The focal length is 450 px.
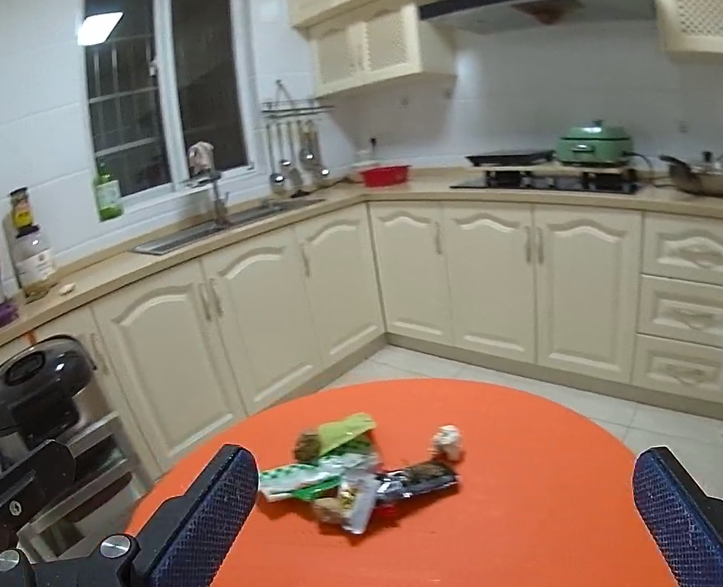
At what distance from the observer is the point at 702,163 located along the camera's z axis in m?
1.22

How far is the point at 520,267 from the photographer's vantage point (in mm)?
1603

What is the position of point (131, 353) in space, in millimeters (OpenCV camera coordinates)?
(-745, 174, 1307)

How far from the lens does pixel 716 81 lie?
1242 millimetres

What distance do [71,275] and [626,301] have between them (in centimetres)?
204.3

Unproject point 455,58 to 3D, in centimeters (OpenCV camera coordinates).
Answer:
(42.6, -119.6, 202.8)

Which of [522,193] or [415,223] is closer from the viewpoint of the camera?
[522,193]

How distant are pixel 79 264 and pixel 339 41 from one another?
1.66 metres

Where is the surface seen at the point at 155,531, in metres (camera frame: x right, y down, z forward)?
(-0.045, 0.047, 0.076)

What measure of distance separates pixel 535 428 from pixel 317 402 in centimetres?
29.6

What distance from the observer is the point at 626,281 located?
4.361 feet

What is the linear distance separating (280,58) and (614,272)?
1986 millimetres

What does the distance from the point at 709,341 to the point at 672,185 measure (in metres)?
0.60

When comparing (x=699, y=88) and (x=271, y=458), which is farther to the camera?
(x=699, y=88)

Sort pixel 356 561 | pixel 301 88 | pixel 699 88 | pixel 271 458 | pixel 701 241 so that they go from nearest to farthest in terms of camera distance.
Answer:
pixel 356 561
pixel 271 458
pixel 701 241
pixel 699 88
pixel 301 88

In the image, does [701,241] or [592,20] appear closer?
[701,241]

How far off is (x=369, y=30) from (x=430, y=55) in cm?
35.5

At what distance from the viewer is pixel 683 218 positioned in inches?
44.74

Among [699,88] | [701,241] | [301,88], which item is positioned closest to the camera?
[701,241]

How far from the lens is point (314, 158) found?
243.5cm

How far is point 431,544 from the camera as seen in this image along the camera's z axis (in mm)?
352

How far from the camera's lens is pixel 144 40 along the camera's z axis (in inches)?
67.45

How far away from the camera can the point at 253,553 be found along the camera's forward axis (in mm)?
369
